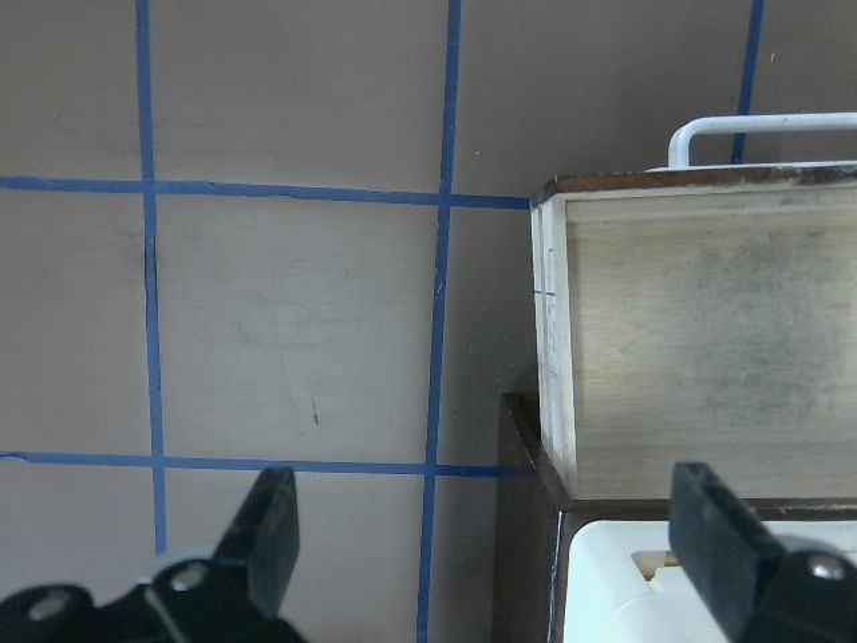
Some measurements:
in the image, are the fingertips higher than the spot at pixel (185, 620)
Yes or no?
yes
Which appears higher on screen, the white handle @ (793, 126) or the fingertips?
the white handle @ (793, 126)
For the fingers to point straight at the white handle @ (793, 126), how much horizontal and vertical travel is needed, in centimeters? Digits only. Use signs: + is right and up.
19.7, 10.8
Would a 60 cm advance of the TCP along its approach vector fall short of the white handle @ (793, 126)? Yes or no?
no
